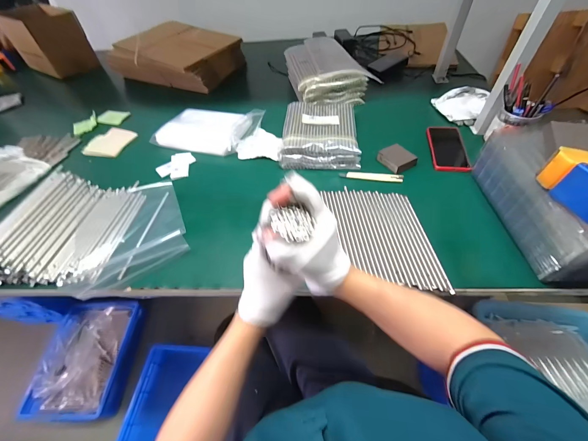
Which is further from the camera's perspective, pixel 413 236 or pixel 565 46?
pixel 565 46

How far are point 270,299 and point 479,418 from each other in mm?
220

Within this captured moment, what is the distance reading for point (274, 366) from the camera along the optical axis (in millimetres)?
535

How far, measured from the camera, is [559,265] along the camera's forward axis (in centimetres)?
38.8

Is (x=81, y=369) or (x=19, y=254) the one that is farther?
(x=81, y=369)

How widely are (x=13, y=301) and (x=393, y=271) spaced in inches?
52.23

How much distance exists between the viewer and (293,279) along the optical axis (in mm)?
323

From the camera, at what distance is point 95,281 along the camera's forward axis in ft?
1.546

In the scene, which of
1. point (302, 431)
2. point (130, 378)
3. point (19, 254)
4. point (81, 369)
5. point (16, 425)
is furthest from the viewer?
point (16, 425)

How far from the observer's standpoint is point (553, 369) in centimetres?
56.3

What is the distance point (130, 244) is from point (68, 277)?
11.0 cm

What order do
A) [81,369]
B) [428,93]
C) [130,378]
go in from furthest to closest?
[130,378], [81,369], [428,93]

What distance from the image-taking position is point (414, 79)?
0.866 metres

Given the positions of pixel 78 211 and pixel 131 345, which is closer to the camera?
pixel 78 211

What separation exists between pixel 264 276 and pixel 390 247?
0.272 metres

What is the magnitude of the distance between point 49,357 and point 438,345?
1.338m

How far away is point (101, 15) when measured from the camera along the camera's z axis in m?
1.339

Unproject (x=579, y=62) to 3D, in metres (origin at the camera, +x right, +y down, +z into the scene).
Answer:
(1.571, -0.871, 1.421)

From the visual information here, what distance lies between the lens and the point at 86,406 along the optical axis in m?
0.885

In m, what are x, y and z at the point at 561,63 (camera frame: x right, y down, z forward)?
(1.551, -0.911, 1.499)

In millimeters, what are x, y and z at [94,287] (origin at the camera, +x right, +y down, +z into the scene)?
(-354, 119, 461)

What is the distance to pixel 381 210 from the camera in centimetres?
53.6

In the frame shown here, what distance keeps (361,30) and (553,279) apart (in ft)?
3.691
